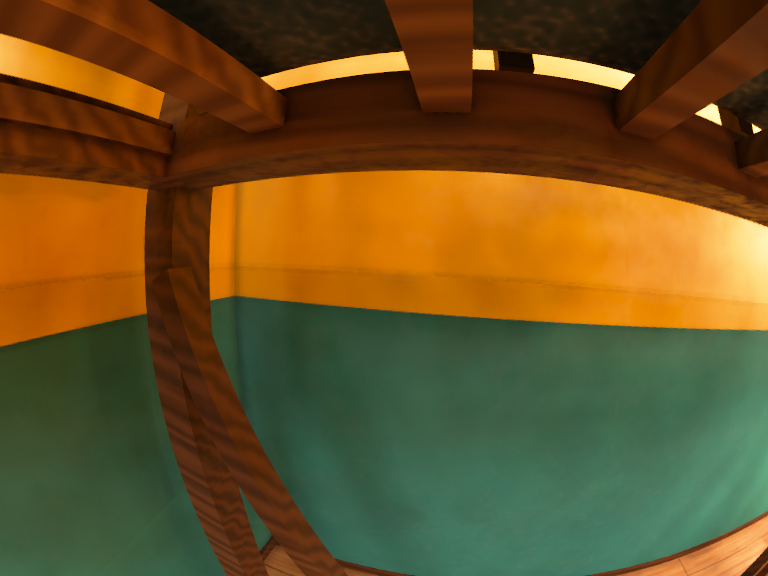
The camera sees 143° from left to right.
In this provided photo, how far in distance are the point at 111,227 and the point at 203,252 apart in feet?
1.000

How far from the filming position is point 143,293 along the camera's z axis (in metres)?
0.603

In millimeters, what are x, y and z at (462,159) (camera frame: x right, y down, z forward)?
(82, -134, 295)

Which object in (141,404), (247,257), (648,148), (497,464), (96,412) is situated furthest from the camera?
(247,257)

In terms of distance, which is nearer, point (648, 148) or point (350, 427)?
point (648, 148)

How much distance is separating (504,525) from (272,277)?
3.927 ft

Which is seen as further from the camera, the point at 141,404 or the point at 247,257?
the point at 247,257

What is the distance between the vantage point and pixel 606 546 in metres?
0.729

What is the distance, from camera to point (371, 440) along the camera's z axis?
90.8 cm

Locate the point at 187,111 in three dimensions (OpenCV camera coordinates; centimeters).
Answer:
(-32.8, -29.5, 38.3)

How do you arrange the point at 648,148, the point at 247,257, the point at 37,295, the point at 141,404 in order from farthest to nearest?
the point at 247,257
the point at 141,404
the point at 37,295
the point at 648,148

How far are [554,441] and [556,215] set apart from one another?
668mm

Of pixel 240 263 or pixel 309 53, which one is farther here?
pixel 240 263

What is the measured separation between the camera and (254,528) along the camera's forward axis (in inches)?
39.28

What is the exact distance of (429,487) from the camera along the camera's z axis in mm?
879

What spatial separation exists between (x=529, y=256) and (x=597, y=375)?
16.19 inches

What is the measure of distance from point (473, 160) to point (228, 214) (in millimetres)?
866

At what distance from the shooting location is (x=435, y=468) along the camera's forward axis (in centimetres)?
86.6

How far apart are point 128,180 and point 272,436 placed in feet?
3.247

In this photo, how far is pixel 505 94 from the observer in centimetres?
22.9

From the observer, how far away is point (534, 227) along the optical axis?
0.731 m

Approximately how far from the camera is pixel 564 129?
22.0 centimetres

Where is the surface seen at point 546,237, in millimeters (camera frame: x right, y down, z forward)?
(426, -132, 725)
